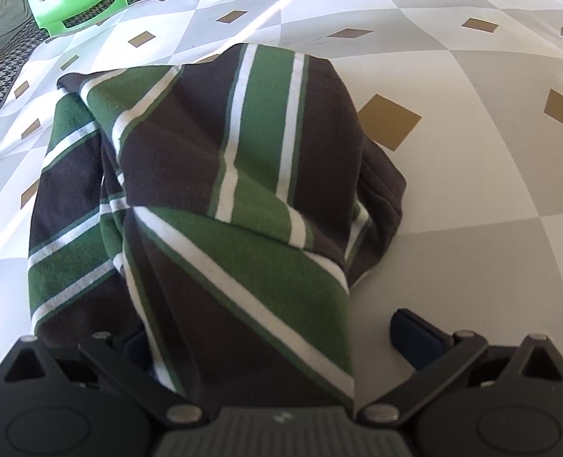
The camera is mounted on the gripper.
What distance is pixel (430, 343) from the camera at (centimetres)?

It's 10.3 cm away.

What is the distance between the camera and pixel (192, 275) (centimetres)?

It's roughly 10.1 cm from the lens.

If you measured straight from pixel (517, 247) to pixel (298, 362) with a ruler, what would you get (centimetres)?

Estimated: 14.2 cm.

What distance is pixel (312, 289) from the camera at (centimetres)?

Maybe 10.9 cm.

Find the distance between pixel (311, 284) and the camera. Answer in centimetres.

Somewhere near 10.9 cm.

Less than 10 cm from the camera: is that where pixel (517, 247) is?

no

